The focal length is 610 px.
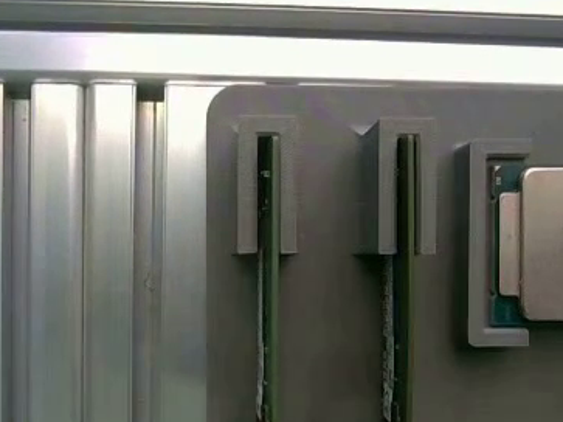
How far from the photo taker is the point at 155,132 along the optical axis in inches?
7.62

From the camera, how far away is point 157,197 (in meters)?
0.19

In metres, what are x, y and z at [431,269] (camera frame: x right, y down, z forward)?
(0.044, 0.017, 0.181)

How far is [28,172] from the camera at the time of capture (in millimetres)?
189

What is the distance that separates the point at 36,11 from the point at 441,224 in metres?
0.14

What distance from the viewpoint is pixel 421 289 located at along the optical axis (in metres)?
0.18

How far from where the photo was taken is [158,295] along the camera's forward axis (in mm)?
187

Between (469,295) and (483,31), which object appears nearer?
(469,295)

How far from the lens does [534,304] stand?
0.17 meters

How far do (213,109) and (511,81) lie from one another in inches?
3.66

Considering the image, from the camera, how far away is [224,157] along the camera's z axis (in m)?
0.18

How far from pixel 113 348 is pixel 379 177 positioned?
0.313ft

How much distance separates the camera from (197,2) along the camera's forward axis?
192 mm

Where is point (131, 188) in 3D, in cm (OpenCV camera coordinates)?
(-4.7, -0.7, 18.9)

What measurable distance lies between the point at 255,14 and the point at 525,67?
8.5 centimetres

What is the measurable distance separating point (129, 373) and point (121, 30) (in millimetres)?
106

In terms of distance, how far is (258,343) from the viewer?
0.17 meters

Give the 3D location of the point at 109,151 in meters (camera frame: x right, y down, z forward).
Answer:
(-0.053, -0.018, 0.189)

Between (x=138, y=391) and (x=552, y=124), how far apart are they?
0.15m
